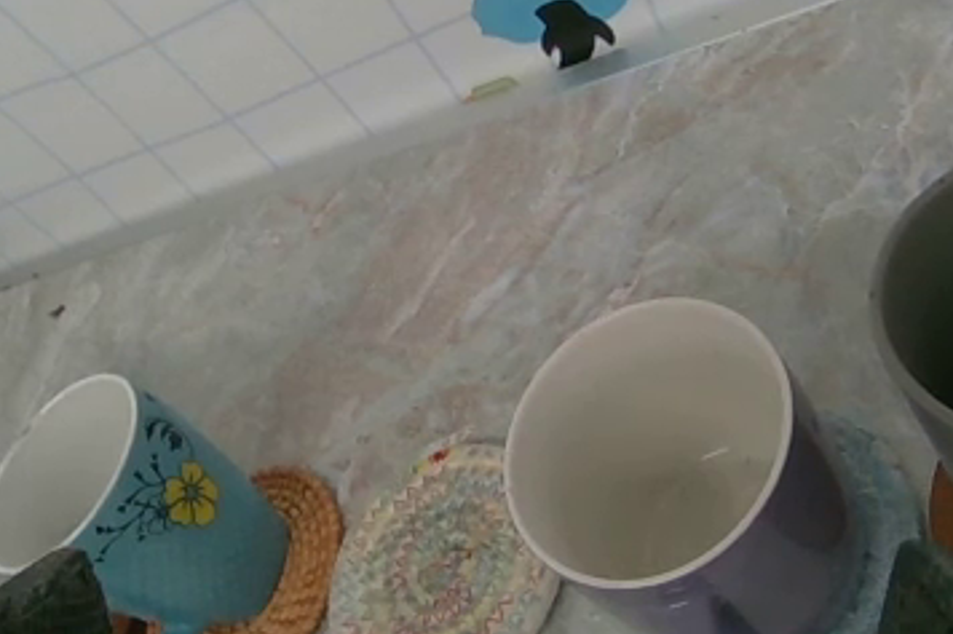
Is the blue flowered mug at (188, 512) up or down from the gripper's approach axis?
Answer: To aim directly at the blue flowered mug at (188, 512), the end effector must shift, in its own frame, down.
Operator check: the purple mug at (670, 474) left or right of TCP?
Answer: Compared with the jaws, the purple mug at (670, 474) is off to the right.
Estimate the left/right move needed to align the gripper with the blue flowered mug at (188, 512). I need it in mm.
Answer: The left/right displacement of the blue flowered mug at (188, 512) relative to the tool tip is 112 millimeters to the left.
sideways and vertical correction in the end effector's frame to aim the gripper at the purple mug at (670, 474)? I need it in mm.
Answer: The sideways and vertical offset from the gripper's axis to the purple mug at (670, 474) is 63 millimeters to the right and 162 millimeters down.
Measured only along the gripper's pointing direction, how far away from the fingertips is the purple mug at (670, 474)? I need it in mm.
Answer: Measured along the approach axis, the fingertips are short of the purple mug at (670, 474) by 214 millimeters.
